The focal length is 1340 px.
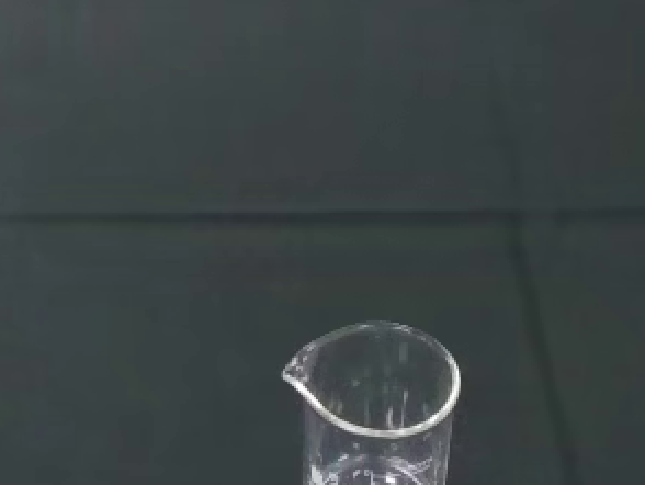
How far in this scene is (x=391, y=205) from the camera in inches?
31.99

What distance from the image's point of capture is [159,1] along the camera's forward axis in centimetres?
99.7

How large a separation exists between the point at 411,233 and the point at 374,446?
0.840 feet

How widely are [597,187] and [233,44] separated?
28.4 centimetres

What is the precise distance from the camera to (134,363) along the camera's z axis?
705 mm

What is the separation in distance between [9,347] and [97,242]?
9.5 cm

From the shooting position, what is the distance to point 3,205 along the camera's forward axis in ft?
2.642

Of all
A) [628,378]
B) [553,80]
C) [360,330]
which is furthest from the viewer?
[553,80]

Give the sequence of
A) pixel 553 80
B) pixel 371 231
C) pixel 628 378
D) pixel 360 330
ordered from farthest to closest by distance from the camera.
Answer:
pixel 553 80 > pixel 371 231 > pixel 628 378 > pixel 360 330

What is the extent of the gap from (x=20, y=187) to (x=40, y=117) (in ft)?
0.247

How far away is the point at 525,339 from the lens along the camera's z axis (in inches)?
28.55

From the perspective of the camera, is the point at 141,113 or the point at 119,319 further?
the point at 141,113

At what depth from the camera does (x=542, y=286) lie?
2.489 feet

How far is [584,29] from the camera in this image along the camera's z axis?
0.976 meters

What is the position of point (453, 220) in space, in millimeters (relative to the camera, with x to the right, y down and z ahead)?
(78, -13, 803)

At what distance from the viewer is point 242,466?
0.651 metres

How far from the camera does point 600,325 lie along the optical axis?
734 millimetres

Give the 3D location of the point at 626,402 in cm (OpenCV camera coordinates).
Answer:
(15.7, 8.3, 68.9)

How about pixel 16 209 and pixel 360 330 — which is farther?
pixel 16 209

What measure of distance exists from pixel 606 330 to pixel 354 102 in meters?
0.258

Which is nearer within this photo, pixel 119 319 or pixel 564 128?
pixel 119 319

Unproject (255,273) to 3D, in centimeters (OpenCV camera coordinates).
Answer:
(-3.8, 1.8, 76.2)

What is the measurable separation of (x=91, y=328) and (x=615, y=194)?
0.331m
